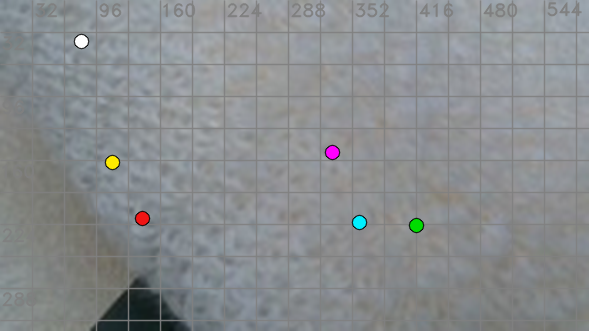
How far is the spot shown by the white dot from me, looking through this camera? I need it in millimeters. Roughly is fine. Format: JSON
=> {"estimate_mm": 77}
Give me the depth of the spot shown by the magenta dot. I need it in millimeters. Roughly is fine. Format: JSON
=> {"estimate_mm": 72}
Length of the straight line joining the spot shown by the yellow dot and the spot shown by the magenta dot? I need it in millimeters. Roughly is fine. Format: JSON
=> {"estimate_mm": 22}
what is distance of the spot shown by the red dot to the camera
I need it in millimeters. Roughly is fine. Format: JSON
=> {"estimate_mm": 74}
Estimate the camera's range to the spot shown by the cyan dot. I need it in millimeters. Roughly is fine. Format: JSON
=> {"estimate_mm": 69}
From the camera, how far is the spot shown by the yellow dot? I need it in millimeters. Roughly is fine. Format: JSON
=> {"estimate_mm": 75}
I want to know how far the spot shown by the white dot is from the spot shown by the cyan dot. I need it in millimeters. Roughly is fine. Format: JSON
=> {"estimate_mm": 33}
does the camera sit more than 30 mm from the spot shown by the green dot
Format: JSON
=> {"estimate": true}
